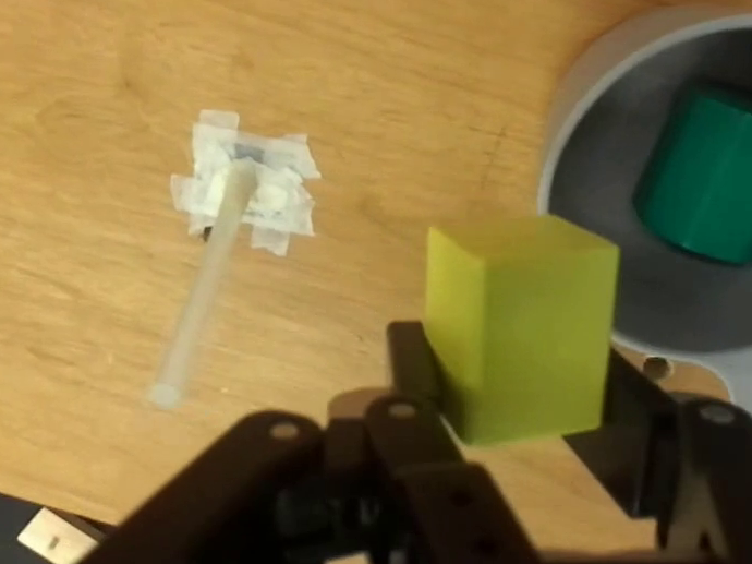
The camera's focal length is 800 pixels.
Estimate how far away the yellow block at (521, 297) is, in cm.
14.0
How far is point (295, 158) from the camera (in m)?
0.26
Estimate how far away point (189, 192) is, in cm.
26.8
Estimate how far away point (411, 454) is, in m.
0.11
